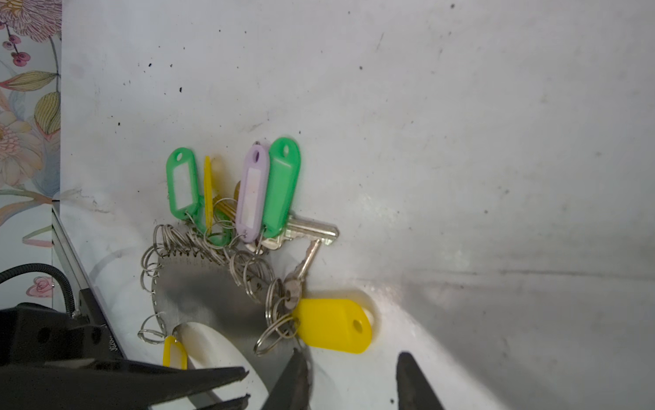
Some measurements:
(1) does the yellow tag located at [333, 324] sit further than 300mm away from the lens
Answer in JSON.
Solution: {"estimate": false}
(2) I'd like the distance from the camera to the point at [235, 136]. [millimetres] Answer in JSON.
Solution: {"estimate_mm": 175}
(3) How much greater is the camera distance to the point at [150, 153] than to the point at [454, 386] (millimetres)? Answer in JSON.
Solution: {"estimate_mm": 155}
